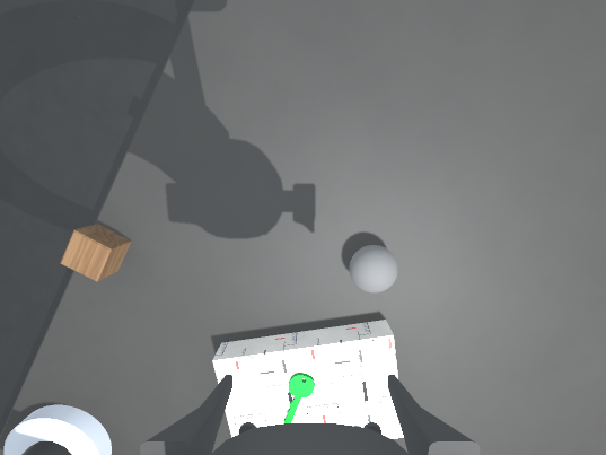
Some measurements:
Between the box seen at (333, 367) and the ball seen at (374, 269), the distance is 3.6 inches.
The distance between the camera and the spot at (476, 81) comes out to 9.8 inches.
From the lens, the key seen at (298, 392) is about 10.4 inches away.
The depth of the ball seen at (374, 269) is 9.4 inches.
